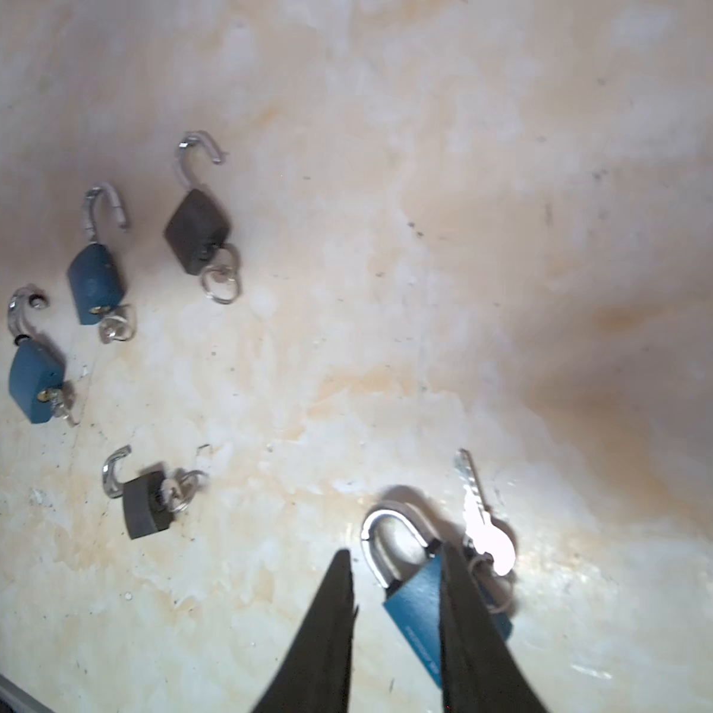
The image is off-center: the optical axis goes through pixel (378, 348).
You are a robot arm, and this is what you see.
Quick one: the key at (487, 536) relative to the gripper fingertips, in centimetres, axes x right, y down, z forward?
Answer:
3.7, 1.5, 5.5
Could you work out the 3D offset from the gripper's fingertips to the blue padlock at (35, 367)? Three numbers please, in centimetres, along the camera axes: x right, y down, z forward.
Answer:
-24.5, -3.8, 18.3
